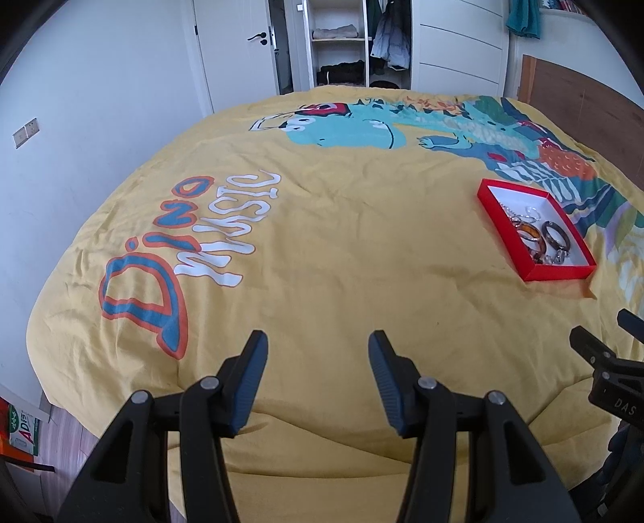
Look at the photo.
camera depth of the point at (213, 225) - 35.5 cm.
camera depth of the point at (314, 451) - 15.4 cm.
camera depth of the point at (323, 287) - 26.9 cm.
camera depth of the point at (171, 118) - 150.0 cm.
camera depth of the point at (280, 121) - 69.3 cm.
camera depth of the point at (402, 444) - 16.2 cm.
